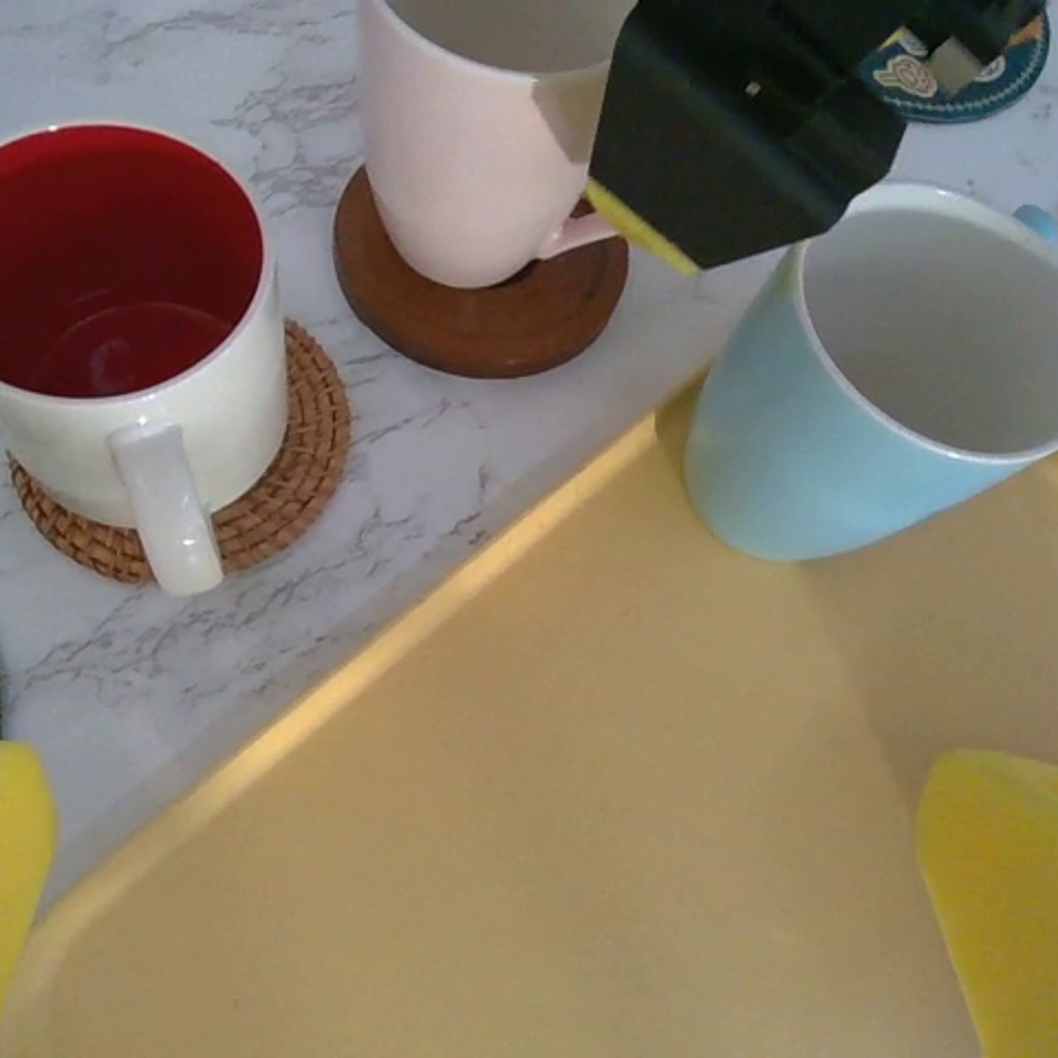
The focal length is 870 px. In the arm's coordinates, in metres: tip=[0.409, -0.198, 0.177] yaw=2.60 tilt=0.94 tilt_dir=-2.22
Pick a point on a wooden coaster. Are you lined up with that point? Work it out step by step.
Wooden coaster: pixel (479, 320)
Spot straight below the gripper: (397, 859)
Gap right in the picture ≈ 0.019 m
Gap up in the picture ≈ 0.178 m
Picture right, in the arm's axes = (cos(yaw), sin(yaw)) = (cos(2.60), sin(2.60)) = (-0.857, 0.516)
Picture up, in the arm's axes = (-sin(yaw), cos(yaw)) = (-0.516, -0.857)
Move = gap right × picture right + gap up × picture up = 0.019 × (-0.857, 0.516) + 0.178 × (-0.516, -0.857) = (-0.108, -0.143) m
Target = tip + move = (0.409, -0.198) + (-0.108, -0.143) = (0.301, -0.341) m
Length of the move = √((-0.108)² + (-0.143)²) = 0.179 m
Lined up (within 0.02 m)? 0.179 ≥ 0.02, so no
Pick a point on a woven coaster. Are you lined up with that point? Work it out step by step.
Woven coaster: pixel (298, 452)
Spot straight below the gripper: (397, 859)
Gap right in the picture ≈ -0.039 m
Gap up in the picture ≈ 0.123 m
Picture right, in the arm's axes = (cos(yaw), sin(yaw)) = (cos(2.60), sin(2.60)) = (-0.857, 0.516)
Picture up, in the arm's axes = (-sin(yaw), cos(yaw)) = (-0.516, -0.857)
Move = gap right × picture right + gap up × picture up = -0.039 × (-0.857, 0.516) + 0.123 × (-0.516, -0.857) = (-0.030, -0.126) m
Target = tip + move = (0.409, -0.198) + (-0.030, -0.126) = (0.379, -0.324) m
Length of the move = √((-0.030)² + (-0.126)²) = 0.130 m
Lined up (within 0.02 m)? 0.130 ≥ 0.02, so no
